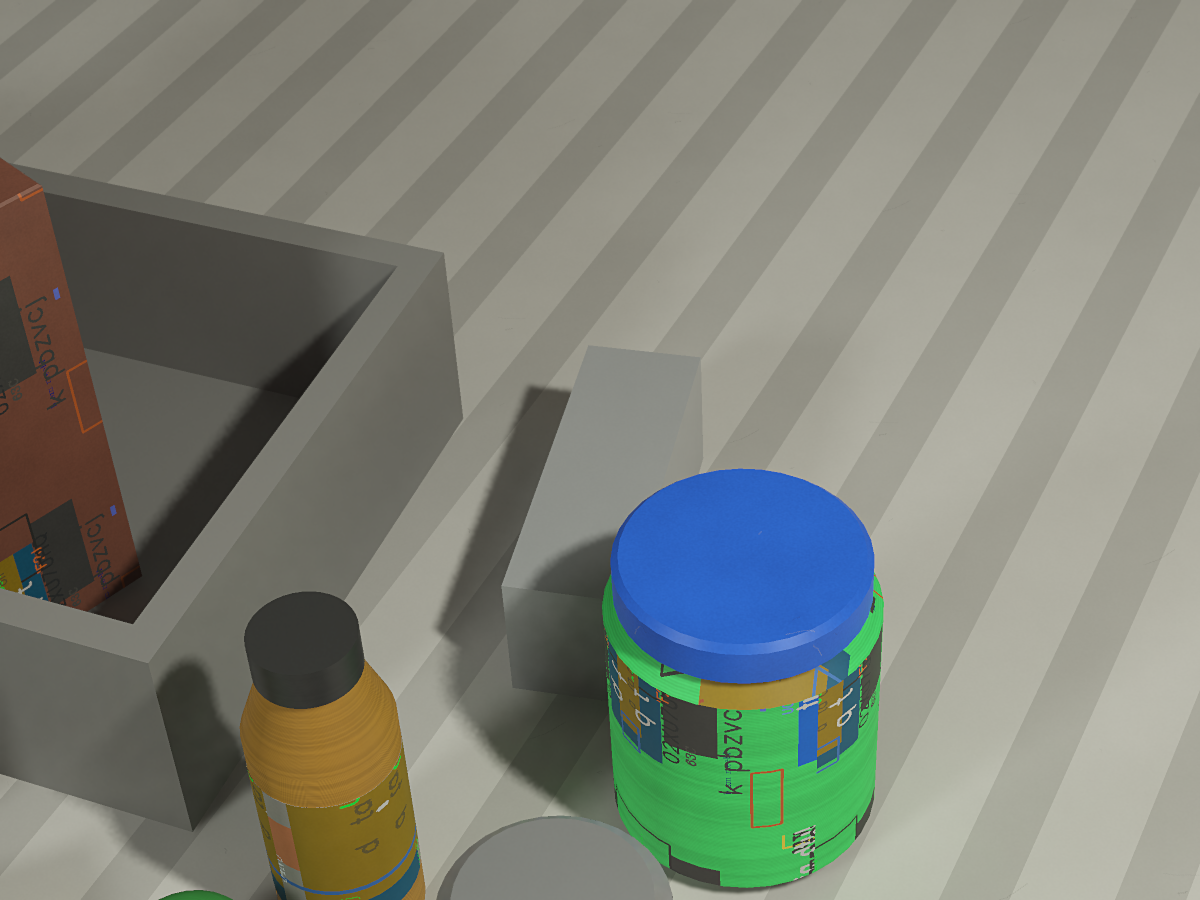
I need to know which of the bottle @ (326, 757) and the block @ (584, 505) is farther from the camera.
Answer: It would be the block.
Please report the distance between the lens and the jar @ (743, 676).
Answer: I'd say 60.2 cm.
The surface at (266, 618) is how far from the camera?
Answer: Roughly 59.9 cm from the viewpoint.
